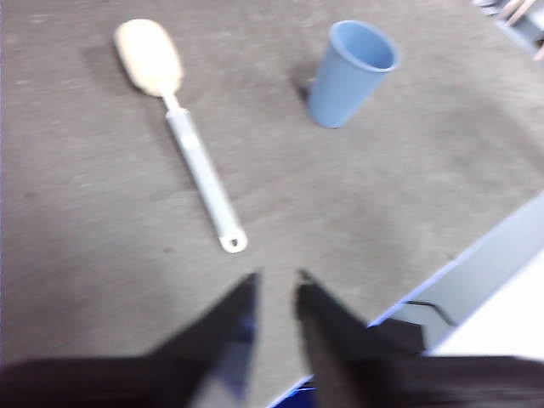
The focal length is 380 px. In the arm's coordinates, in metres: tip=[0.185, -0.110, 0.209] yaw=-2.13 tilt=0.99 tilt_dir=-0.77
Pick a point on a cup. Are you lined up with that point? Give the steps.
Cup: pixel (342, 82)
Where the gripper would land if lowered vertically: (199, 386)
Error right in the picture: about 0.116 m
Error up in the picture: about 0.304 m
Picture right, in the arm's axes = (cos(yaw), sin(yaw)) = (cos(-2.13), sin(-2.13)) = (-0.531, -0.848)
Picture up, in the arm's axes = (-sin(yaw), cos(yaw)) = (0.848, -0.531)
Move = error right * picture right + error up * picture up = 0.116 * (-0.531, -0.848) + 0.304 * (0.848, -0.531) = (0.196, -0.260) m
New position = tip + move = (0.185, -0.110) + (0.196, -0.260) = (0.381, -0.370) m
Distance to move = sqrt(0.196^2 + (-0.260)^2) = 0.326 m
Lined up (within 0.02 m)? 0.326 >= 0.02, so no
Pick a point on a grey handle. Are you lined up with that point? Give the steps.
Grey handle: pixel (231, 235)
Where the gripper would land if lowered vertically: (199, 386)
Error right in the picture: about 0.014 m
Error up in the picture: about 0.128 m
Picture right, in the arm's axes = (cos(yaw), sin(yaw)) = (cos(-2.13), sin(-2.13)) = (-0.531, -0.848)
Picture up, in the arm's axes = (-sin(yaw), cos(yaw)) = (0.848, -0.531)
Move = error right * picture right + error up * picture up = 0.014 * (-0.531, -0.848) + 0.128 * (0.848, -0.531) = (0.101, -0.080) m
New position = tip + move = (0.185, -0.110) + (0.101, -0.080) = (0.286, -0.190) m
Distance to move = sqrt(0.101^2 + (-0.080)^2) = 0.129 m
Lined up (within 0.02 m)? 0.129 >= 0.02, so no
